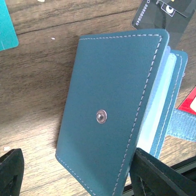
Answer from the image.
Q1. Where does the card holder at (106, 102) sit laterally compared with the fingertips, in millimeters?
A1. Roughly 19 mm to the right for the card holder at (106, 102).

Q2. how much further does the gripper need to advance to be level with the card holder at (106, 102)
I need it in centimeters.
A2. Looks like 1.7 cm.

